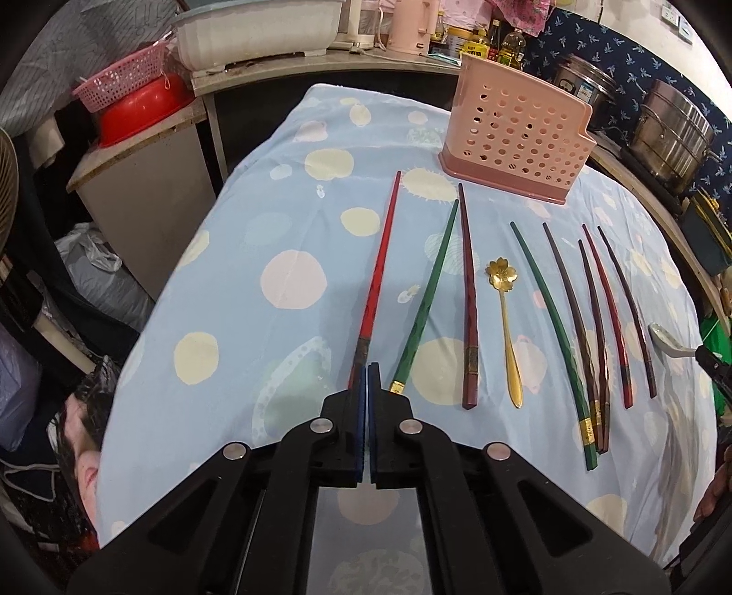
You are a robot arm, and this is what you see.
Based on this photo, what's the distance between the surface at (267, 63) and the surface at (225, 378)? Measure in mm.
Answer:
Around 652 millimeters
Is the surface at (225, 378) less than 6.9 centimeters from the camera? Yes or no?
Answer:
No
